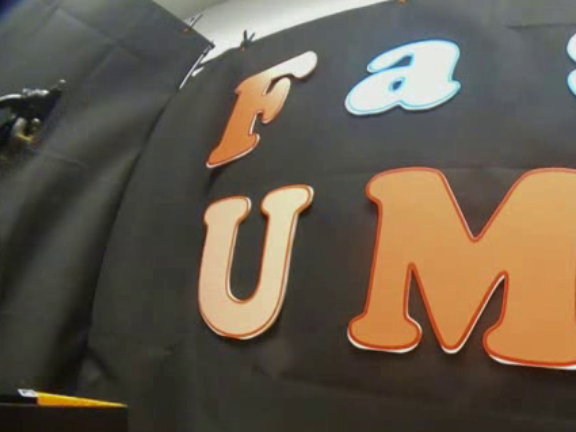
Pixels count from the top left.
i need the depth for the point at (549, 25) 65.0 cm
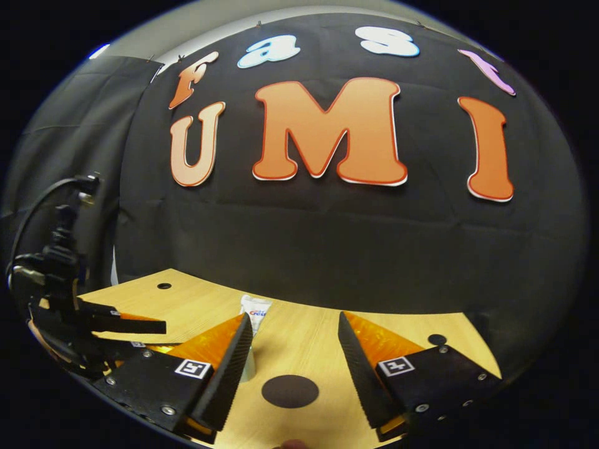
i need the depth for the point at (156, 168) 64.2 cm
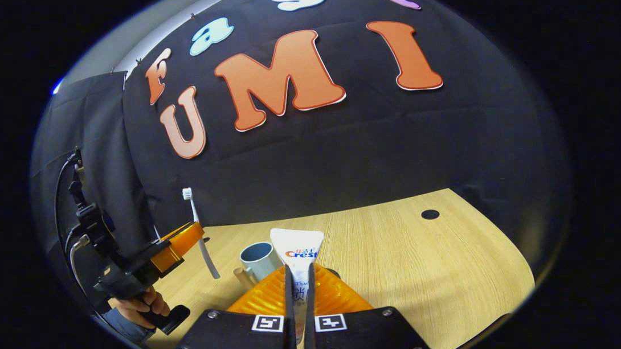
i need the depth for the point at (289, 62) 42.6 cm
